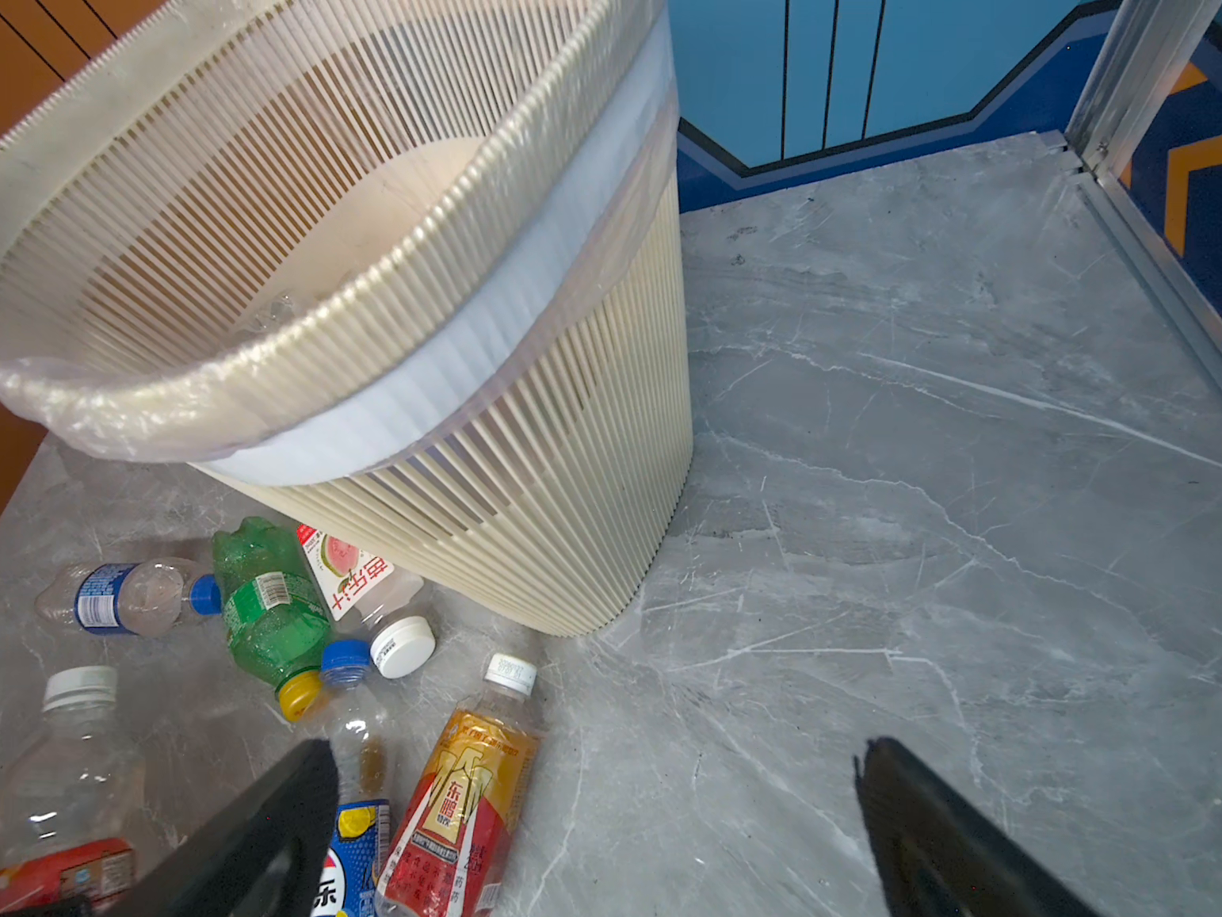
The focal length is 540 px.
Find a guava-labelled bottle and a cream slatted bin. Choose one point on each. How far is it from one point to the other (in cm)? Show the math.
Guava-labelled bottle: at (442, 873), depth ≈ 27.2 cm
Cream slatted bin: at (310, 262), depth ≈ 32.4 cm
Gap in the image plane ≈ 32.4 cm
Depth gap = 32.4 - 27.2 = 5.2 cm
Straight-line distance = √(gap in the image plane² + depth gap²) = √(32.4² + 5.2²) = 32.8 cm
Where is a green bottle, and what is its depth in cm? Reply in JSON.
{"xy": [273, 602], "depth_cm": 37.8}
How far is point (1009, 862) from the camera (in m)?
0.065
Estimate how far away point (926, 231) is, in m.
0.452
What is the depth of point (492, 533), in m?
0.202
